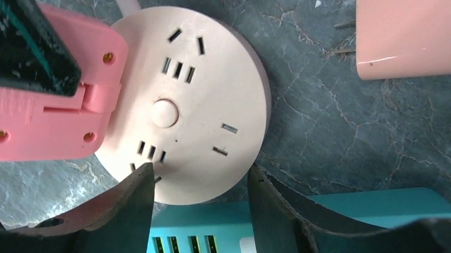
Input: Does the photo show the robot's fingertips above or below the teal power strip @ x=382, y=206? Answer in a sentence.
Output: The robot's fingertips appear above the teal power strip @ x=382, y=206 in the photo.
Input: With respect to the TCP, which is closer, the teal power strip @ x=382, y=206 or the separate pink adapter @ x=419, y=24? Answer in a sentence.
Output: Given the teal power strip @ x=382, y=206 and the separate pink adapter @ x=419, y=24, the closer one to the gripper is the teal power strip.
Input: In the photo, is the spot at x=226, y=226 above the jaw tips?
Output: No.
